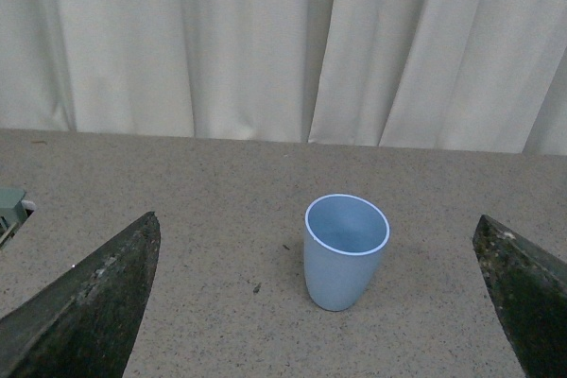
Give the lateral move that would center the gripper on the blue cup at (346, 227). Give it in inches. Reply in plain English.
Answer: To line the gripper up with the blue cup at (346, 227), it needs to move 2.4 in to the right.
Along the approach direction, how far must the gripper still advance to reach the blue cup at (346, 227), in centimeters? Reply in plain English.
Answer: Looking down the gripper's axis, the fingertips are behind the blue cup at (346, 227) by 22.9 cm.
